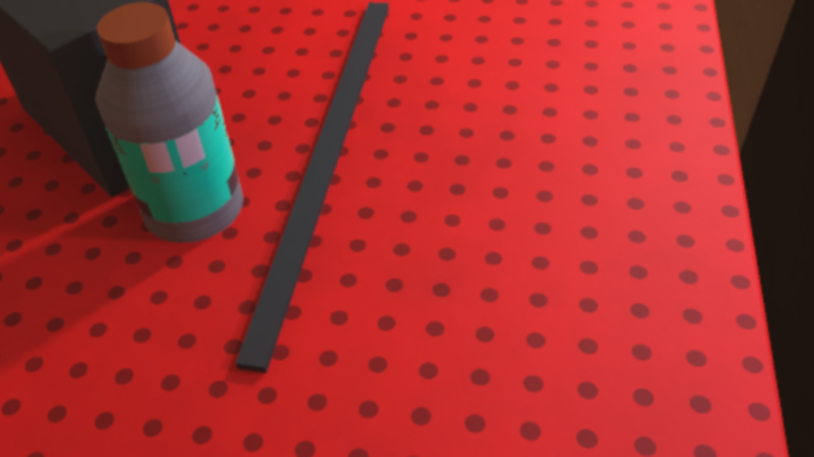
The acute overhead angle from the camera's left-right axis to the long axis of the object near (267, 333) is 80 degrees.
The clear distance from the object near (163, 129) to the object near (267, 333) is 29 mm.
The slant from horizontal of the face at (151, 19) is 0 degrees.
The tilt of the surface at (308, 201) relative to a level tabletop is 0 degrees.
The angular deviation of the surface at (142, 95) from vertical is 31 degrees.
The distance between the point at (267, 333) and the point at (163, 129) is 100 mm.
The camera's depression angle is 48 degrees.
